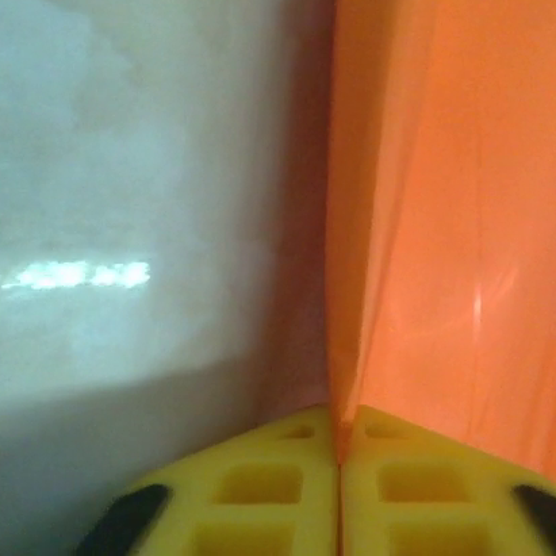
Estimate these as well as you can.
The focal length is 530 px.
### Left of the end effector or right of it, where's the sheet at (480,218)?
Right.

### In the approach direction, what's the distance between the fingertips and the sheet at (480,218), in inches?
Approx. 2.1 in.

